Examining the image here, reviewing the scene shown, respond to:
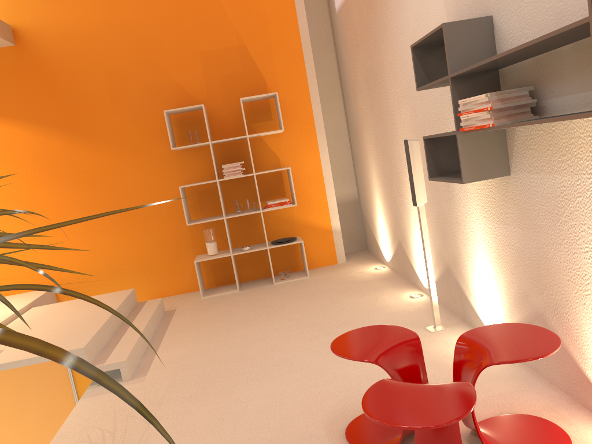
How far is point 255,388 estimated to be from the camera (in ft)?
10.2

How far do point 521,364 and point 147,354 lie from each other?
2704 millimetres

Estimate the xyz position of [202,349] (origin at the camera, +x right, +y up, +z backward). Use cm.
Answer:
(-72, -98, -393)

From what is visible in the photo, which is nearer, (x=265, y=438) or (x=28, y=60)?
(x=265, y=438)

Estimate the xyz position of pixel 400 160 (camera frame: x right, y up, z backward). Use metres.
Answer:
(0.89, 0.52, -4.36)

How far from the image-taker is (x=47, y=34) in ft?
17.7

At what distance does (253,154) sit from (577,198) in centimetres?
404

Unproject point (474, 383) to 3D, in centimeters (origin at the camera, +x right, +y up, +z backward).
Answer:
(70, -63, -201)

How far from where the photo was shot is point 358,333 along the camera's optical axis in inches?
97.3

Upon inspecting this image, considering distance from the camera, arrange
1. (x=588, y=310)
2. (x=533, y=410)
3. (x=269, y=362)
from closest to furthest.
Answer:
1. (x=588, y=310)
2. (x=533, y=410)
3. (x=269, y=362)

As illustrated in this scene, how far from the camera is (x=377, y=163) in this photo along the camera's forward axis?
5.14 m

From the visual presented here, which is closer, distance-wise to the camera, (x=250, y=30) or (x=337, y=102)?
(x=250, y=30)

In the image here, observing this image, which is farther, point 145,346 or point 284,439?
point 145,346

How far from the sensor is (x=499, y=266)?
9.56 feet

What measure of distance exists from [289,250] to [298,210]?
1.55 feet

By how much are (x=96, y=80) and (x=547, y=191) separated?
4762 millimetres

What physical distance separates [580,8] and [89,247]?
5166 millimetres

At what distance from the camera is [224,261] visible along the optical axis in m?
5.85

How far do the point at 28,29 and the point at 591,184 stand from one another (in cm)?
551

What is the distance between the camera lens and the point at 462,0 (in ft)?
9.08

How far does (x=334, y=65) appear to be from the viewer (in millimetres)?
6220

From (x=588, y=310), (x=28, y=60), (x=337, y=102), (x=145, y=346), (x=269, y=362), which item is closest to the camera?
(x=588, y=310)

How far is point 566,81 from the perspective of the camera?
80.4 inches
